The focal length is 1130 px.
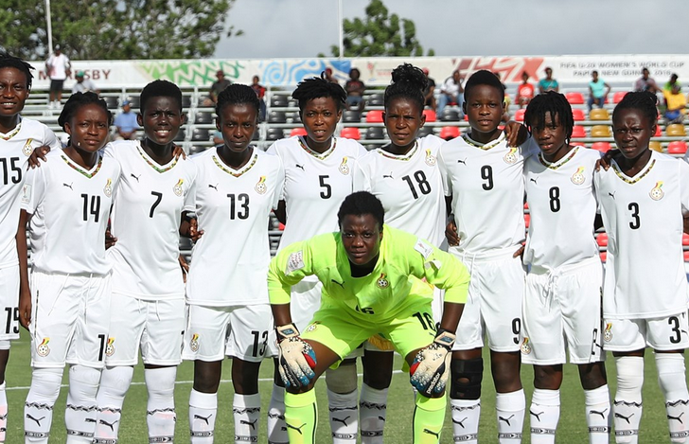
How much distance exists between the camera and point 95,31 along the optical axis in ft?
175

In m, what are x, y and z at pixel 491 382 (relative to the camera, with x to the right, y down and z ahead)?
(1.66, 1.82, 12.79)

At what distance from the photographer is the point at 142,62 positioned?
1177 inches

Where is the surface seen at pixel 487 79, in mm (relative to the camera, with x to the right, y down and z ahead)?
(873, -865, 6919)

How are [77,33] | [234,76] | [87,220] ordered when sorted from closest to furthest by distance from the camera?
1. [87,220]
2. [234,76]
3. [77,33]

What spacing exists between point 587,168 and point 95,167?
9.69 feet

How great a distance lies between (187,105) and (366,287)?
25476 mm

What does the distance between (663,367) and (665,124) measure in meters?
24.2

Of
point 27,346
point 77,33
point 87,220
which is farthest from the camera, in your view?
point 77,33

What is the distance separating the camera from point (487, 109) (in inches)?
272

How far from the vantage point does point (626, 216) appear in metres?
6.77

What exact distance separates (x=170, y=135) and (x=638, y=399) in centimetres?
322

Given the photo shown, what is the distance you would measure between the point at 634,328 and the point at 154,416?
292cm

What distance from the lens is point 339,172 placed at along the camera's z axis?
7013mm

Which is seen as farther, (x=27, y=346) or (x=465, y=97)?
(x=27, y=346)

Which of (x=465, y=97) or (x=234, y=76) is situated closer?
(x=465, y=97)

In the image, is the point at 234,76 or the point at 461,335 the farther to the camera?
the point at 234,76

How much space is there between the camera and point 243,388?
22.7 ft

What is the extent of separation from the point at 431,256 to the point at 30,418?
8.28 ft

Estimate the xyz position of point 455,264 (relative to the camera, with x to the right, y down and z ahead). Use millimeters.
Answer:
(636, 244, 6489)

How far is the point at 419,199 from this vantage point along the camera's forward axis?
7001mm

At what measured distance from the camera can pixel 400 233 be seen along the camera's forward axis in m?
6.55

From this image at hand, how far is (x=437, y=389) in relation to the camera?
6.51 meters
